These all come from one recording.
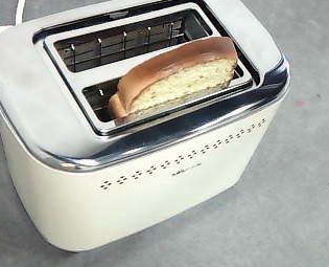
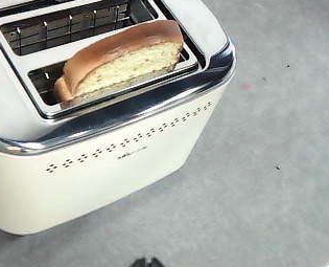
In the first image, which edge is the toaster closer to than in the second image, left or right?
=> right
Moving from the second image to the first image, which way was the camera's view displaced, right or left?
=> left
